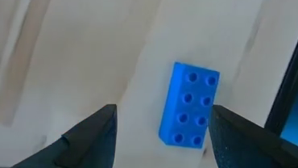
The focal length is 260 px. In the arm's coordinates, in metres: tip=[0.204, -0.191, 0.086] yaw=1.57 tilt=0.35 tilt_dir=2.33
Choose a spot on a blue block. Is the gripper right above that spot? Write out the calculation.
Blue block: at (189, 104)
Spot straight below the gripper: (123, 82)
Gap right in the image ≈ 0.048 m
Gap up in the image ≈ -0.016 m
Image right, in the arm's axes = (cos(yaw), sin(yaw)) = (cos(1.57), sin(1.57)) = (0.001, 1.000)
Image up, in the arm's axes = (-sin(yaw), cos(yaw)) = (-1.000, 0.001)
Move = gap right × image right + gap up × image up = 0.048 × (0.001, 1.000) + (-0.016) × (-1.000, 0.001) = (0.016, 0.048) m
Goal = tip + move = (0.204, -0.191) + (0.016, 0.048) = (0.220, -0.143) m
Distance to move = √(0.016² + 0.048²) = 0.051 m
Lined up (within 0.02 m)? 0.051 ≥ 0.02, so no
